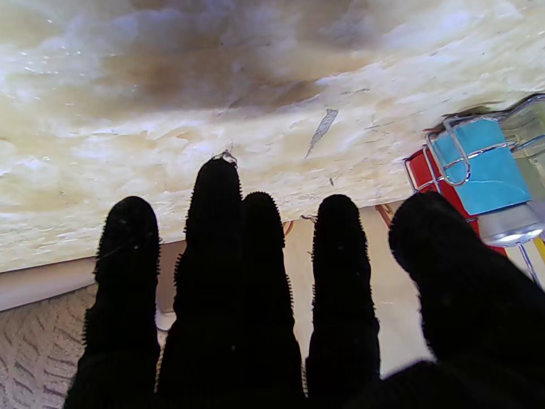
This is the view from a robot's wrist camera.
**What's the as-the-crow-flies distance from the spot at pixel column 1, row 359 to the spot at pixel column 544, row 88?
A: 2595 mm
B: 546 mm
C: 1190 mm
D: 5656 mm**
B

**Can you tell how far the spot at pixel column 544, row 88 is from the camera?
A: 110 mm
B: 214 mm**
B

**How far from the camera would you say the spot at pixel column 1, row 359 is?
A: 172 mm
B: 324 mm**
B

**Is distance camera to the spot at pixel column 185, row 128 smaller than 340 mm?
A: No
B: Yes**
B

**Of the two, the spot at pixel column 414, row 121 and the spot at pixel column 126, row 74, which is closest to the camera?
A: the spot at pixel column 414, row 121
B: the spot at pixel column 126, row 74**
B

